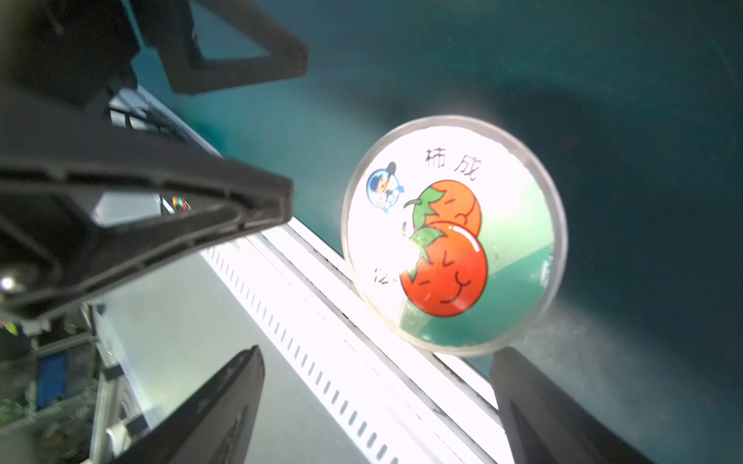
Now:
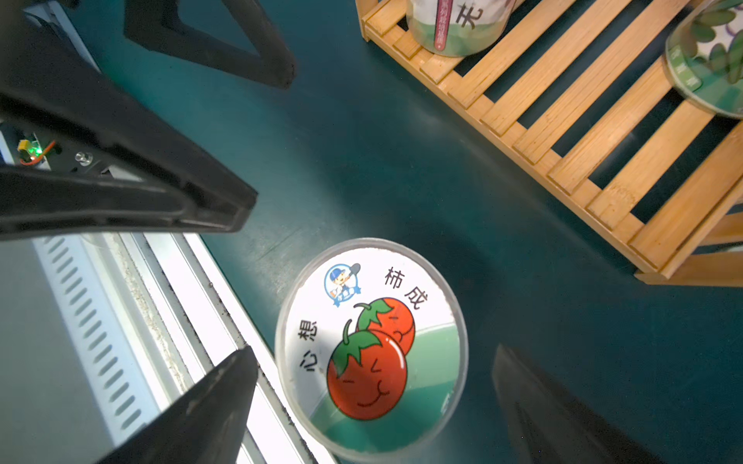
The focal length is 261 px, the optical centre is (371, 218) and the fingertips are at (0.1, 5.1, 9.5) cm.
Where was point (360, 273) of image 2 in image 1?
[397, 170]
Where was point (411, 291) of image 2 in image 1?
[460, 163]
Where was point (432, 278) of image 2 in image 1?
[482, 134]
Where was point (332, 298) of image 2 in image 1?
[380, 208]
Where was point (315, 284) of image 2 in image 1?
[360, 201]
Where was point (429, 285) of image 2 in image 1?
[481, 144]
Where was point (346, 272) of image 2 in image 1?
[384, 176]
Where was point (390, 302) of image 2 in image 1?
[440, 186]
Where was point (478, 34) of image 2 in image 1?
out of view
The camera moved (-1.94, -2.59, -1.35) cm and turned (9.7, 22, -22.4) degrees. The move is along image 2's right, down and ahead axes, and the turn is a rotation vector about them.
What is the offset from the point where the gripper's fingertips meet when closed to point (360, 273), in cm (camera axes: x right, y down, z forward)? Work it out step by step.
In image 1: (397, 170)
Lens distortion: small, but non-square pixels can throw off triangulation
Depth by eye ≈ 11.6 cm
Right of the camera = (x − centre x) × depth ÷ focal length = (360 − 371) × 11.6 ÷ 261 = -0.5 cm
Down from the camera = (y − centre y) × depth ÷ focal length = (273 − 218) × 11.6 ÷ 261 = 2.4 cm
Offset = (right, down, depth) − fingertips = (-0.5, 2.4, 11.6) − (0.1, 5.1, 9.5) = (-0.6, -2.7, 2.1) cm
Would closing now pinch that exact spot? no
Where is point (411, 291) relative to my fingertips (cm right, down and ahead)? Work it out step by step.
In image 1: (460, 163)
Lens distortion: small, but non-square pixels can throw off triangulation
Depth by eye ≈ 11.2 cm
Right of the camera = (x − centre x) × depth ÷ focal length = (411 − 371) × 11.2 ÷ 261 = 1.7 cm
Down from the camera = (y − centre y) × depth ÷ focal length = (291 − 218) × 11.2 ÷ 261 = 3.1 cm
Offset = (right, down, depth) − fingertips = (1.7, 3.1, 11.2) − (0.1, 5.1, 9.5) = (1.6, -2.0, 1.7) cm
Would closing now pinch that exact spot? no
